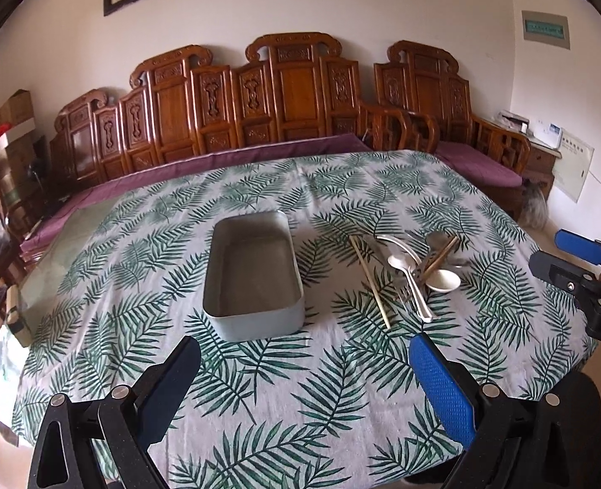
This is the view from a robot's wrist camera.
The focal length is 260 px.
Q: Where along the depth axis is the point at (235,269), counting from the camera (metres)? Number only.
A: 0.401
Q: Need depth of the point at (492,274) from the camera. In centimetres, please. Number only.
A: 35.5
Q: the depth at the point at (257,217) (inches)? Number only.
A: 17.1
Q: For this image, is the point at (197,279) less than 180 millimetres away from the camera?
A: No
